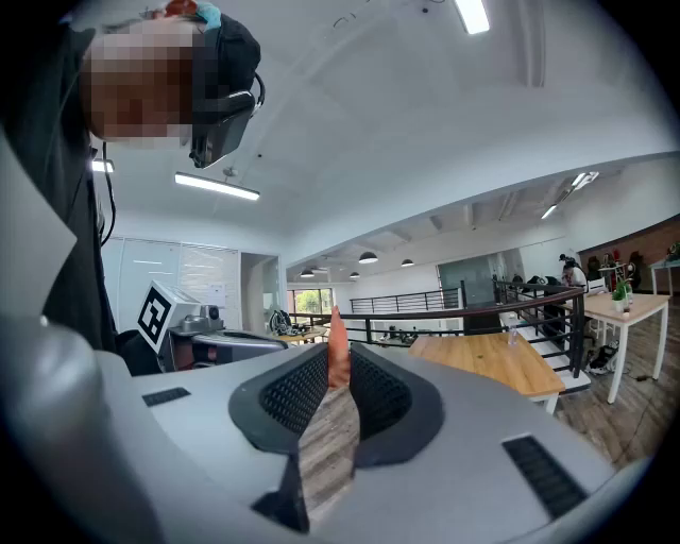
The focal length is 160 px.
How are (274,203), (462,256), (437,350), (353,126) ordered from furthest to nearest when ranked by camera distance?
(462,256) > (274,203) > (353,126) > (437,350)

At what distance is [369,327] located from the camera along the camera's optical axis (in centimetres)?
209.3

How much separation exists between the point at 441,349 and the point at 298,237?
10.044 ft

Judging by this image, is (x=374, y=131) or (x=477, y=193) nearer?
(x=477, y=193)

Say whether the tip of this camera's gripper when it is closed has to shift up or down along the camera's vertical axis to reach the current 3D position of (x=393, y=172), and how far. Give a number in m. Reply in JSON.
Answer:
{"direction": "up", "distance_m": 1.334}

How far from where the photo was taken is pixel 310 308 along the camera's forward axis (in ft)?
24.26

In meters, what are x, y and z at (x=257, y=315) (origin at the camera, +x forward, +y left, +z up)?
(3.685, 2.018, -1.091)

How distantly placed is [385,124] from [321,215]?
179.1cm

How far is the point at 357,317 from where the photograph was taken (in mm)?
2213

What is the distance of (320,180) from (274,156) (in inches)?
37.16

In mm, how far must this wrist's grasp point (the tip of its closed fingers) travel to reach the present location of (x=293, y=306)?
7169

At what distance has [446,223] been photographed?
500.3cm

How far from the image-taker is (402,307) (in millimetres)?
6626

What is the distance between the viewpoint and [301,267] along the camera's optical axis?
633.7cm

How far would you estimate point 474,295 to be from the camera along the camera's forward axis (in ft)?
16.23

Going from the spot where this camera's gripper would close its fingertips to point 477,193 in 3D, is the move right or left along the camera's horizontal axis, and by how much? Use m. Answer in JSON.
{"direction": "right", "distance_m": 1.318}

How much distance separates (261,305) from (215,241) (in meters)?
1.94

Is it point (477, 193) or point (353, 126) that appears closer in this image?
point (477, 193)

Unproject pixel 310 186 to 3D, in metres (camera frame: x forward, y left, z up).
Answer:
(2.990, 0.564, 1.702)

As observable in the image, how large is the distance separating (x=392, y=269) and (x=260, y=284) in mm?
5371

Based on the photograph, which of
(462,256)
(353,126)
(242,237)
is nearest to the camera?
(353,126)

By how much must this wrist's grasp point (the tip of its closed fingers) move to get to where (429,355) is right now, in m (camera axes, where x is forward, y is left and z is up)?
(0.944, -0.699, -0.590)

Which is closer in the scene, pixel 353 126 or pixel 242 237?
pixel 353 126

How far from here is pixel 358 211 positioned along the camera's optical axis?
220.4 cm

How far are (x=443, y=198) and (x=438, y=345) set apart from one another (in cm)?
142.2

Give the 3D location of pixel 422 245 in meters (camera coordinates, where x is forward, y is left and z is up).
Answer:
(6.066, -3.384, 1.024)

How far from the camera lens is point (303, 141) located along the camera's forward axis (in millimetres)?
2049
